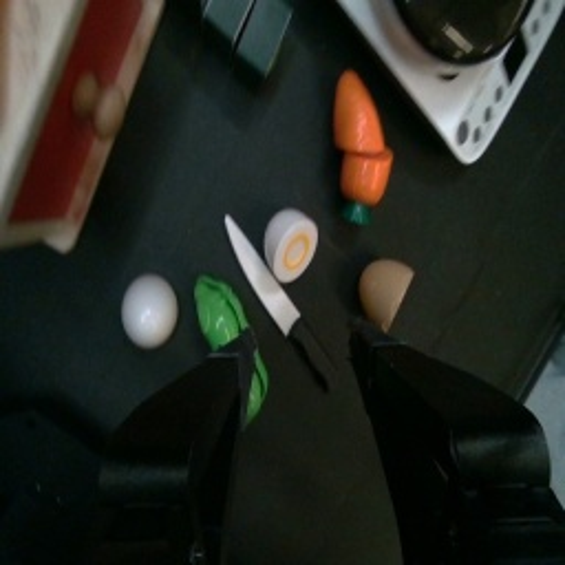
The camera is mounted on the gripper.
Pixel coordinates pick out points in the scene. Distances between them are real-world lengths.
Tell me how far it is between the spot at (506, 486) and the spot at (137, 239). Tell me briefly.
24.0 centimetres or so.
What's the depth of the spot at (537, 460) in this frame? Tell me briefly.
I'd estimate 7.0 centimetres.
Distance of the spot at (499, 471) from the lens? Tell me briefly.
The camera is 7.0 centimetres from the spot at (499, 471).
